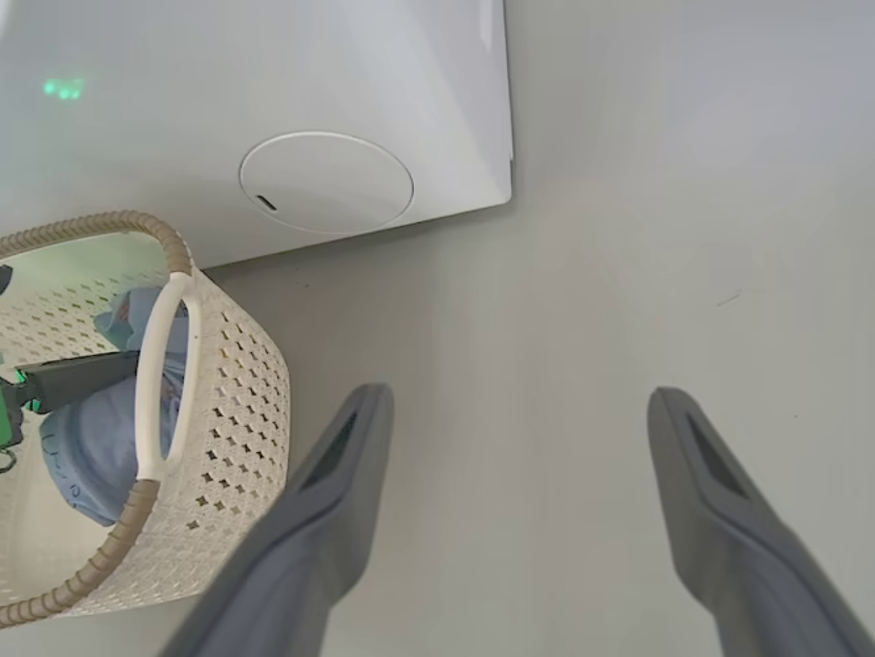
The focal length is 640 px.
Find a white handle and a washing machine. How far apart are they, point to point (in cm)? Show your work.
White handle: at (180, 288), depth ≈ 32.6 cm
Washing machine: at (17, 28), depth ≈ 28.4 cm
Offset across the image ≈ 13.1 cm
Depth offset = 32.6 − 28.4 = 4.2 cm
Straight-line distance = √(offset across the image² + depth offset²) = √(13.1² + 4.2²) = 13.8 cm
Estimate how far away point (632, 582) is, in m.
0.340
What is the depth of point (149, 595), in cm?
32.1
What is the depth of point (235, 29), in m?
0.298
